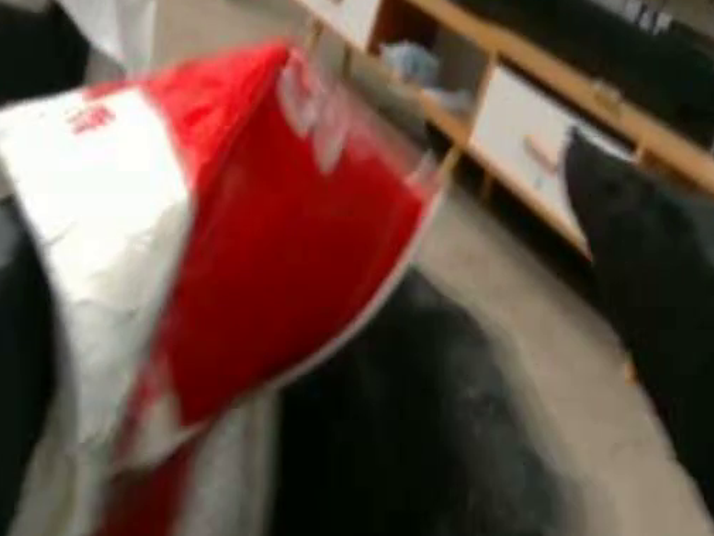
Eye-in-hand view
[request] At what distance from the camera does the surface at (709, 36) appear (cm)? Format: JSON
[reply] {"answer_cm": 299.8}
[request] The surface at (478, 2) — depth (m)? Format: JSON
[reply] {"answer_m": 2.267}
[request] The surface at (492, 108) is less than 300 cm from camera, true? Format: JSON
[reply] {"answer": true}
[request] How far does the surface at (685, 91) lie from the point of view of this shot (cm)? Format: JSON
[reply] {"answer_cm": 181.1}
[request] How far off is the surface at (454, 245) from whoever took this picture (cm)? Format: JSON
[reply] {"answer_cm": 182.4}
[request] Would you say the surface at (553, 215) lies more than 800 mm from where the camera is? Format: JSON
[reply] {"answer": true}
